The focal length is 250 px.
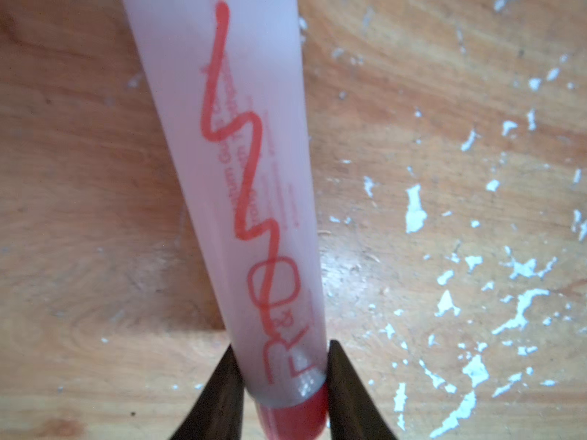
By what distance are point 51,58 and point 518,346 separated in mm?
243

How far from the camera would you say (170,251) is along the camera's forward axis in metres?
0.088

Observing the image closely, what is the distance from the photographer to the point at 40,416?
0.320 ft

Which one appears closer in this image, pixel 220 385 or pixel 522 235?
pixel 220 385

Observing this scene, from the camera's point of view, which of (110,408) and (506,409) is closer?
(110,408)

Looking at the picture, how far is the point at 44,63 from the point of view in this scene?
0.064 meters

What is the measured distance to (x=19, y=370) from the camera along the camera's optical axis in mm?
90

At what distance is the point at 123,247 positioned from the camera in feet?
0.276

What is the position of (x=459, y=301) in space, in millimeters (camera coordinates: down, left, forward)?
(38, -83, 129)

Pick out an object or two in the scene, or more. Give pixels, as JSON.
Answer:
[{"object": "red-capped tube", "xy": [252, 191]}]

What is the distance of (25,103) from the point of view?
0.066 m

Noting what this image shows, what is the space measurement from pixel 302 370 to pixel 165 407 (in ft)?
0.250

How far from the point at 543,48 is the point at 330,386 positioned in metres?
0.141

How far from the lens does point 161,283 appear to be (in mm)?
91

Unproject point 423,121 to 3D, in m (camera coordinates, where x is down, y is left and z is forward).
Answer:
(-0.035, -0.049, 0.095)

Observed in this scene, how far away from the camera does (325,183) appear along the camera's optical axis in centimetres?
9.4

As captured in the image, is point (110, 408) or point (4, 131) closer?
point (4, 131)

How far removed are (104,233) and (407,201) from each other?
0.376ft
